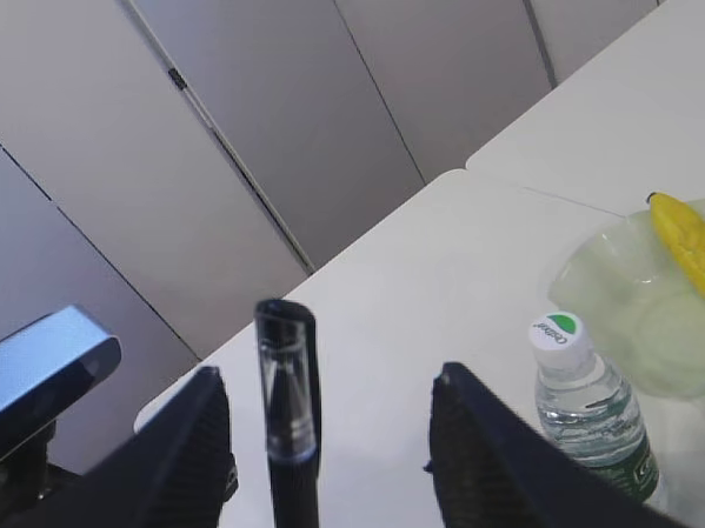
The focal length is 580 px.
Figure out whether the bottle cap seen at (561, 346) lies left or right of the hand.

Compared with the jaws, the bottle cap seen at (561, 346) is off to the right.

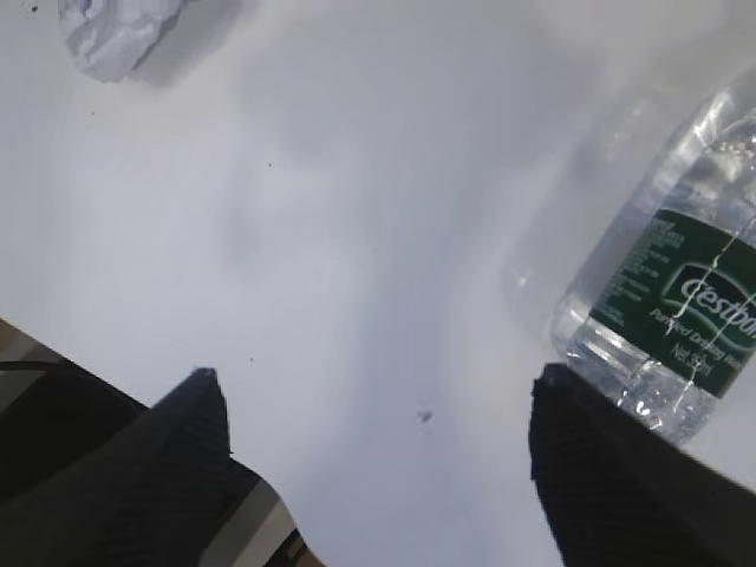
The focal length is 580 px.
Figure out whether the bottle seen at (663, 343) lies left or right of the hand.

Compared with the jaws, the bottle seen at (663, 343) is off to the right.

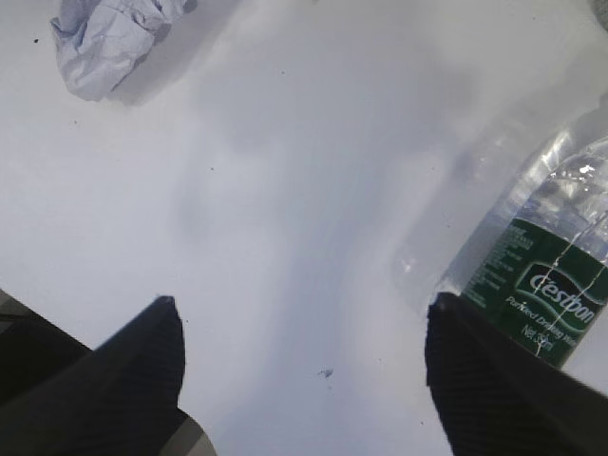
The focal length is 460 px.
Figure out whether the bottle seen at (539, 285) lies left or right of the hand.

Compared with the jaws, the bottle seen at (539, 285) is off to the right.

